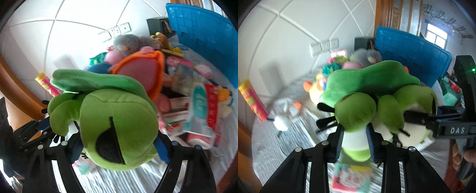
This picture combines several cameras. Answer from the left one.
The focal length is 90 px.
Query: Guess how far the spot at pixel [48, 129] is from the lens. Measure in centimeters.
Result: 11.3 cm
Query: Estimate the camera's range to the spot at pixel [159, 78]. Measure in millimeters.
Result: 146 mm
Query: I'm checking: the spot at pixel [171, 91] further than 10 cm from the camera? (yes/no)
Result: yes
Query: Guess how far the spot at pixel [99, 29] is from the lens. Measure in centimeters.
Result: 46.6 cm
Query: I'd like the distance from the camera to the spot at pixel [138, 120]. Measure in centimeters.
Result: 7.9 cm
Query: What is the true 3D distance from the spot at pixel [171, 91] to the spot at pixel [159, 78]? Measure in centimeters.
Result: 8.5 cm
